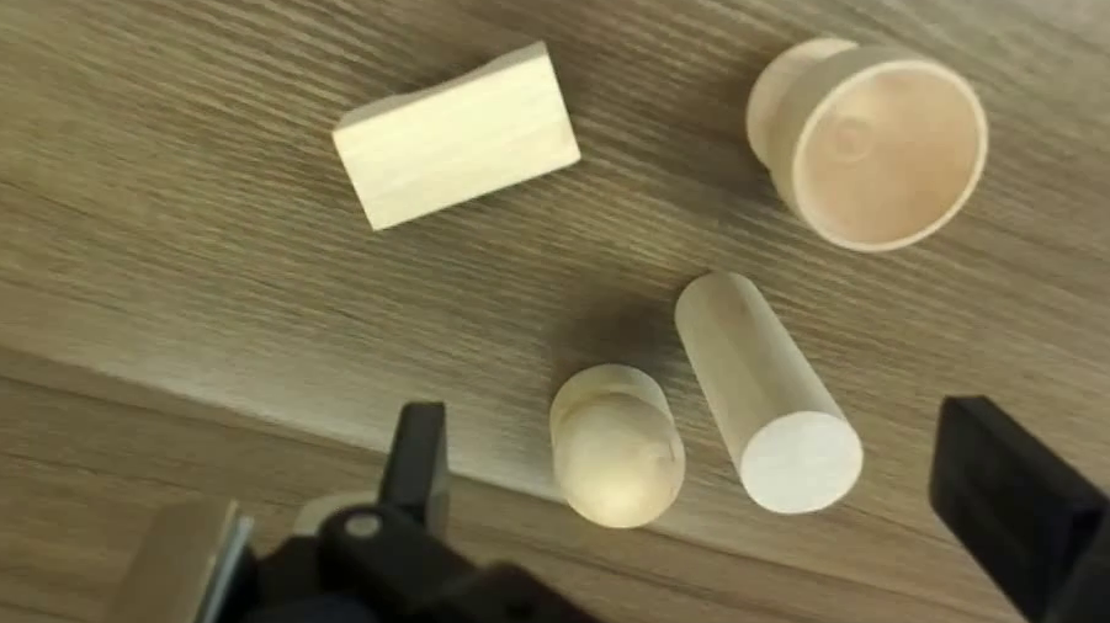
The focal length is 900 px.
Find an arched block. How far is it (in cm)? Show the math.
Location: (458, 140)
Opposite edges: (349, 177), (563, 100)
Size in pixels = √((563 - 349)² + (177 - 100)²) = 227 px
Physical size ≈ 6.3 cm
Depth = focal length × physical size / size in pixels = 900 × 6.3 / 227 = 25.0 cm
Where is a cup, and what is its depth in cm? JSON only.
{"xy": [883, 149], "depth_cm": 23.9}
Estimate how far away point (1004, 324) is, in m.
0.31
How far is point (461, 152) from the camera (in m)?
0.25
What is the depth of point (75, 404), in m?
0.32
